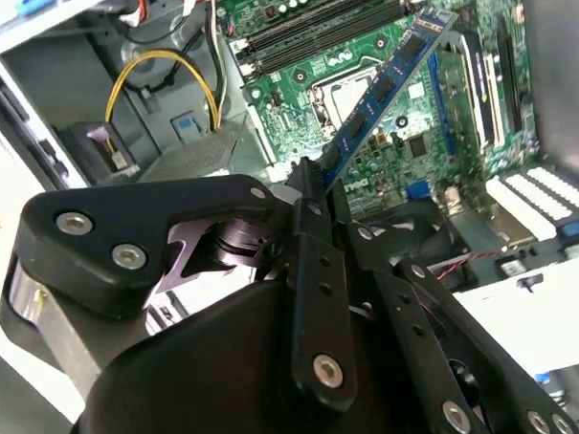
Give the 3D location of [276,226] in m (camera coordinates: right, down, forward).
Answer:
(-0.004, 0.003, 0.115)

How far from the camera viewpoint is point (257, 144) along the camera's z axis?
0.371 m

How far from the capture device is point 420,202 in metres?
0.336

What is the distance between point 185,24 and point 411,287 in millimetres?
320

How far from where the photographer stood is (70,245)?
0.221 ft

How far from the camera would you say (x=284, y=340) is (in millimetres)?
70

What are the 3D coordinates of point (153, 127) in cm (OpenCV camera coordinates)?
(-13.4, -8.8, 36.9)

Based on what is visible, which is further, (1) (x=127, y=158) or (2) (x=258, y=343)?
(1) (x=127, y=158)

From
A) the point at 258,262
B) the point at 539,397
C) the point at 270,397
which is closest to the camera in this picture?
the point at 270,397

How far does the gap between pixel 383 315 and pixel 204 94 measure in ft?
1.040

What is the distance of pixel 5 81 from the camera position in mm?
196

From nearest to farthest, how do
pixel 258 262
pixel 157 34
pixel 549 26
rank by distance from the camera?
pixel 258 262 → pixel 549 26 → pixel 157 34

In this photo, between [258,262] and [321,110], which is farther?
[321,110]

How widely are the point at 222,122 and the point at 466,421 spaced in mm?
335

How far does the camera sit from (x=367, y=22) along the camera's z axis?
12.39 inches

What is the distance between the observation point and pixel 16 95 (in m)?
0.200

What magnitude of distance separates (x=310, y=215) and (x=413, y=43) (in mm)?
80

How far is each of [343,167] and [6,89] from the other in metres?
0.185

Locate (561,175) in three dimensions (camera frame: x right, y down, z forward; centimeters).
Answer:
(24.9, -3.8, 34.3)

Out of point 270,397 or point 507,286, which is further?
point 507,286

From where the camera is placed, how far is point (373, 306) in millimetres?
95

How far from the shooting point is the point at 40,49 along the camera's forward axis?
240mm

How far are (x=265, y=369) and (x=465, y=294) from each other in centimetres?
23.0
